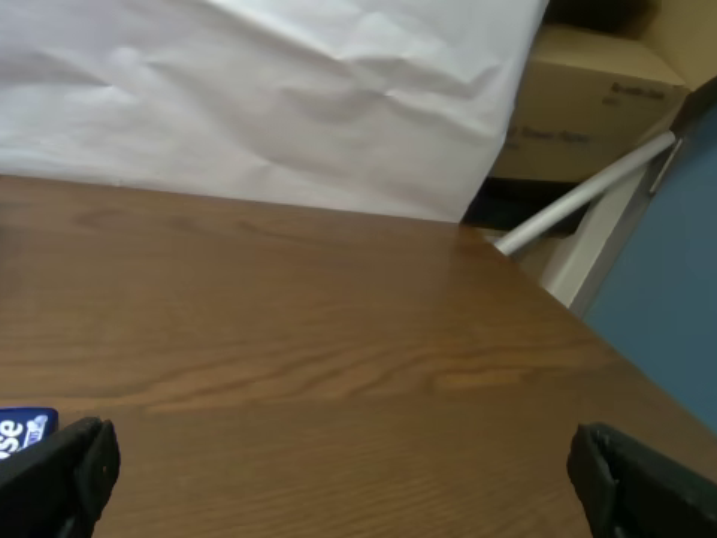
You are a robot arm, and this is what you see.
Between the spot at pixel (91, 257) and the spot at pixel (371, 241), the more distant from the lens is the spot at pixel (371, 241).
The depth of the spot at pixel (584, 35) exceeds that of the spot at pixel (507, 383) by 31.7 centimetres.
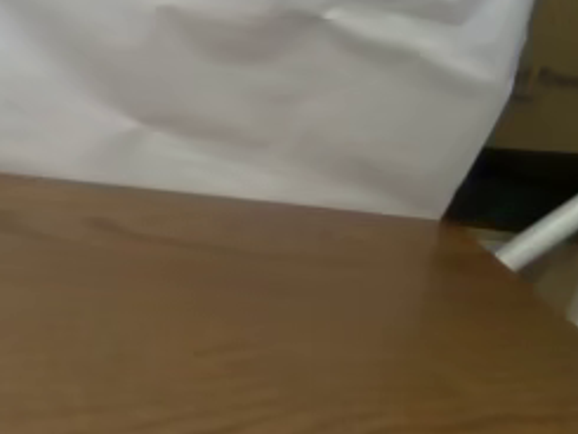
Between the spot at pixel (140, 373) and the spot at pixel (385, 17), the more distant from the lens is the spot at pixel (385, 17).
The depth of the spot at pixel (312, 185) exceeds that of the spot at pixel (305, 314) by 17.0 centimetres.
